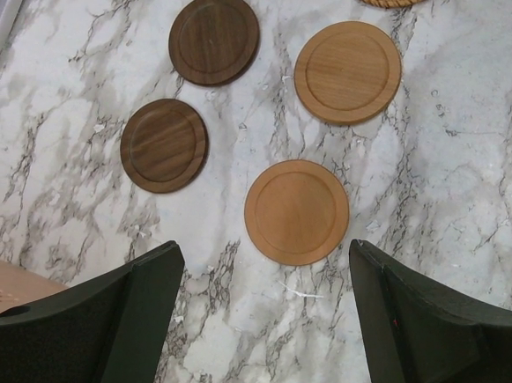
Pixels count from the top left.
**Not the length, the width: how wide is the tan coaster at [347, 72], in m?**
roughly 0.089 m

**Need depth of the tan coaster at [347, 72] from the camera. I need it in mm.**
roughly 293 mm

